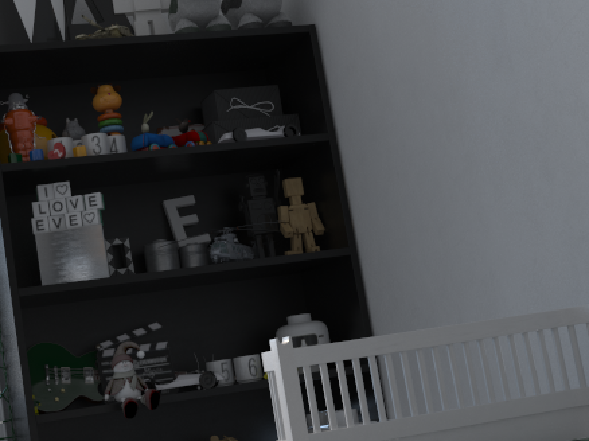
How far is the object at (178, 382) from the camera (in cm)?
301.1
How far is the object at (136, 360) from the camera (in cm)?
314.6
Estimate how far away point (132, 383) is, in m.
2.81
